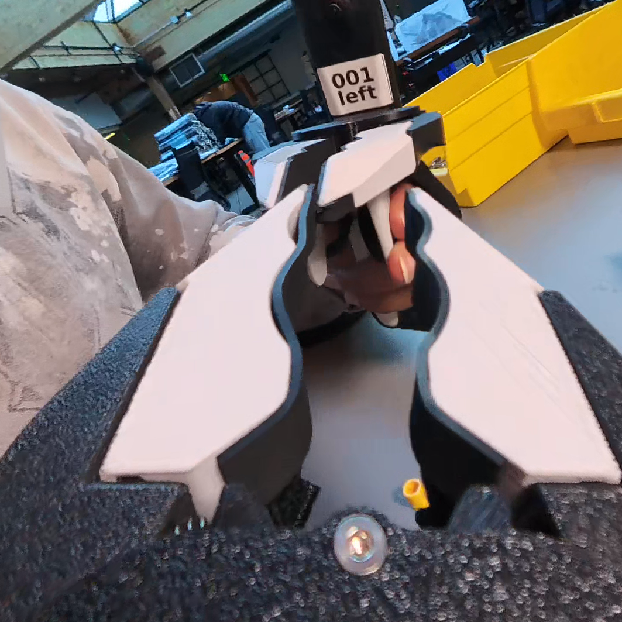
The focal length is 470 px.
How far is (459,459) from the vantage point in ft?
0.23

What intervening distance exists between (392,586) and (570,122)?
496 millimetres

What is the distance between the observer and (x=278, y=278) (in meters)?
0.10

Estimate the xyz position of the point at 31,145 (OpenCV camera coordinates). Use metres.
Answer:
(-0.179, -0.110, 0.314)

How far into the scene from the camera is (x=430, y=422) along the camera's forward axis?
0.07m

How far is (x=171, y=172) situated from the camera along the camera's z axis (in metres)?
4.03

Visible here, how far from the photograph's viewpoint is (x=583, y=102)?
0.39 metres

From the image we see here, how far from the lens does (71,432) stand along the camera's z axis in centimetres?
7.5

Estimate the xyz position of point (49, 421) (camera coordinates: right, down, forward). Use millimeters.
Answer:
(-38, 15, 77)

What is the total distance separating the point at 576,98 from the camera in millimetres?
448

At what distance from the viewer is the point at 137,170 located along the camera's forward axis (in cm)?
41.6

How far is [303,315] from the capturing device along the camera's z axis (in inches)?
15.64

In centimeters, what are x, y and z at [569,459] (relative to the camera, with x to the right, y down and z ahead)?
(3.6, 2.0, 6.5)
